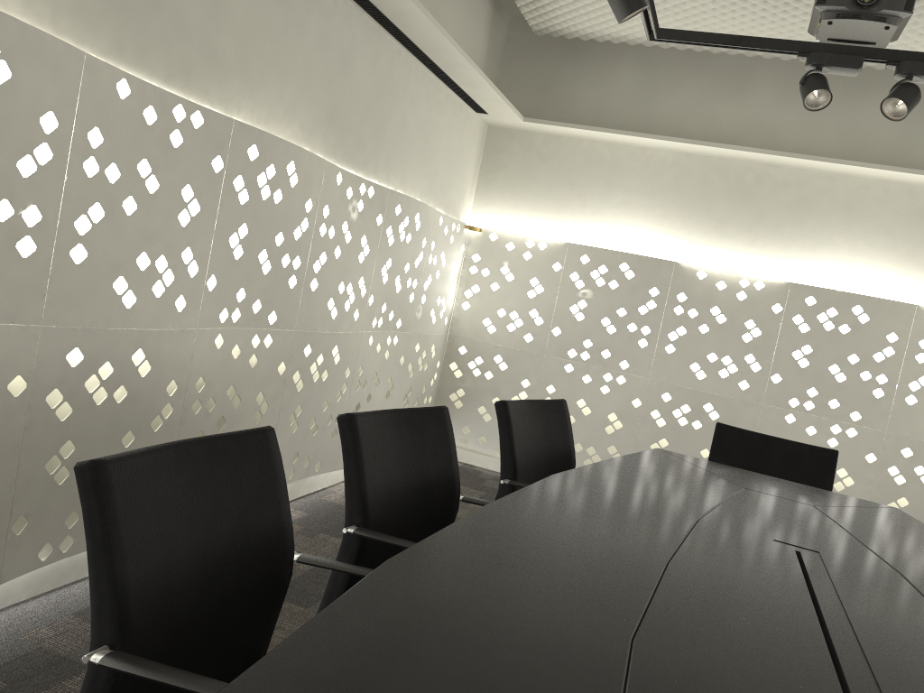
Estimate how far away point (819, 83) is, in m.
2.660
